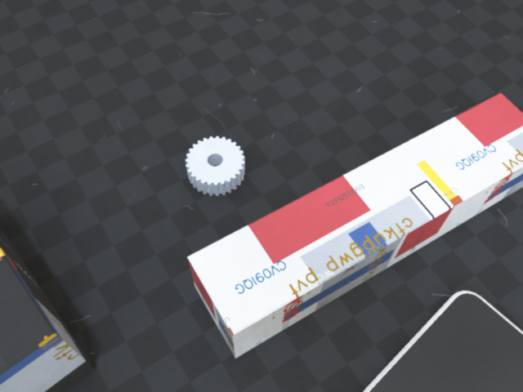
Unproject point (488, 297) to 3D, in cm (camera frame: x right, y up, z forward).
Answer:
(12.2, -5.5, 28.9)

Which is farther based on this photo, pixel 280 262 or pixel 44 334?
pixel 280 262

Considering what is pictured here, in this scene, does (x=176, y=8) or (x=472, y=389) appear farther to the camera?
(x=176, y=8)

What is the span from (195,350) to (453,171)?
0.531 ft

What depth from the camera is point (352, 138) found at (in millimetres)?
342

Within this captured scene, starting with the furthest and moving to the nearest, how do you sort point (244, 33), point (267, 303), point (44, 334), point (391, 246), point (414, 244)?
point (244, 33) > point (414, 244) > point (391, 246) > point (267, 303) > point (44, 334)

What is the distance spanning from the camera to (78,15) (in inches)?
15.64

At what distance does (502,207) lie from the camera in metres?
0.32

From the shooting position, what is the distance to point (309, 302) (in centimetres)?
26.3

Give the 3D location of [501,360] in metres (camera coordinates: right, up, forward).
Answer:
(0.118, -0.081, 0.264)

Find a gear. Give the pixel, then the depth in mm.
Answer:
(212,158), 323 mm

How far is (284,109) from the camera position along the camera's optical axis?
13.91 inches

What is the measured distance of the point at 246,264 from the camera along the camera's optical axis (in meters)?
0.25

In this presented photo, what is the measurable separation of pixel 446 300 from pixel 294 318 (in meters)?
0.08

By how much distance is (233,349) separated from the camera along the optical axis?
10.21 inches

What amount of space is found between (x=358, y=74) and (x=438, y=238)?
12.9cm

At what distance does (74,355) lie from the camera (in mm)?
240

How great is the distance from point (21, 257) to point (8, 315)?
86 millimetres
